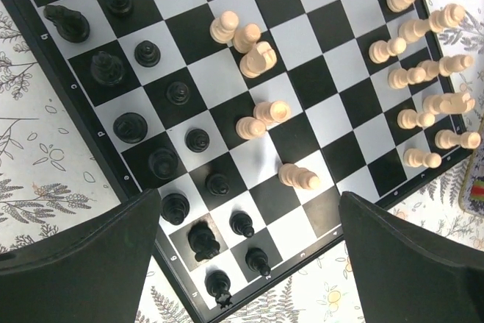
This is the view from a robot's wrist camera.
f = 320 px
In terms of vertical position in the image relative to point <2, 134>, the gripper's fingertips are further down.
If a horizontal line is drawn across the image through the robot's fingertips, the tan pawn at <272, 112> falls above it.
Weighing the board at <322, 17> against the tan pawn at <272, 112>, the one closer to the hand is the tan pawn.
